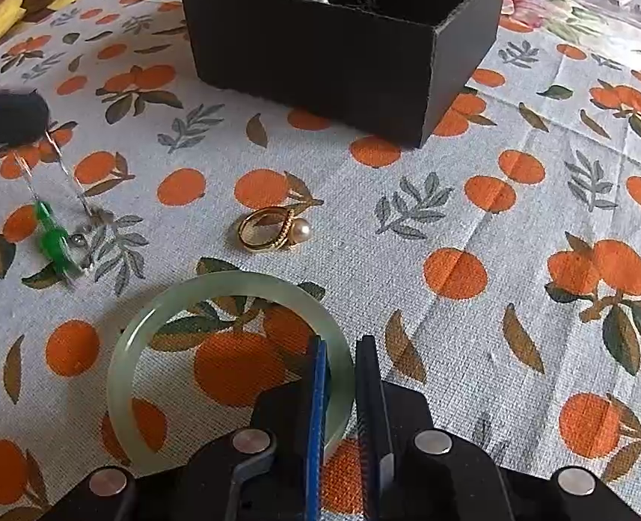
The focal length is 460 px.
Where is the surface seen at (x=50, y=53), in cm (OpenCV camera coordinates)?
(-20.1, -14.9, 27.2)

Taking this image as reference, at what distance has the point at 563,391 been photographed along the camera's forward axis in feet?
0.395

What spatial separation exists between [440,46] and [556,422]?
131 millimetres

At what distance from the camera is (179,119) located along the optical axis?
8.08 inches

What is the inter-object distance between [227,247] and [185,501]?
0.104 meters

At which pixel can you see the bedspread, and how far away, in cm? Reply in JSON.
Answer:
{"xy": [567, 214], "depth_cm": 16.2}

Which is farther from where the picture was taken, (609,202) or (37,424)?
(609,202)

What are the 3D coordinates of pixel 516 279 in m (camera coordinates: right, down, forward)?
(0.066, 0.007, 0.145)

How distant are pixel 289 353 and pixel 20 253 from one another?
0.119 metres

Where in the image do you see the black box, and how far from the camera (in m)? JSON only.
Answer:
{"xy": [344, 32], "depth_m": 0.158}

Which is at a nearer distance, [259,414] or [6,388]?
[259,414]

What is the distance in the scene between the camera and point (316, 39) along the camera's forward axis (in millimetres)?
168

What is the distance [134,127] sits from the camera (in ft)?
0.668

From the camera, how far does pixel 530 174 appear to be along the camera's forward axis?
0.176 metres

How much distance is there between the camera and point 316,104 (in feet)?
0.639

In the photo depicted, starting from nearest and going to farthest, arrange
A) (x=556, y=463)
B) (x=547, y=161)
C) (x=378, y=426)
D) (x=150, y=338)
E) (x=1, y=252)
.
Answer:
(x=378, y=426)
(x=556, y=463)
(x=150, y=338)
(x=1, y=252)
(x=547, y=161)

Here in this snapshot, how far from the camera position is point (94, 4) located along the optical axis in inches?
12.88

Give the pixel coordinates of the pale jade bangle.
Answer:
[162,327]

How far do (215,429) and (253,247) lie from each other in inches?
2.52

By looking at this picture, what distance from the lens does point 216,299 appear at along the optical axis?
145mm

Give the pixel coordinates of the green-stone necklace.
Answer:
(50, 237)
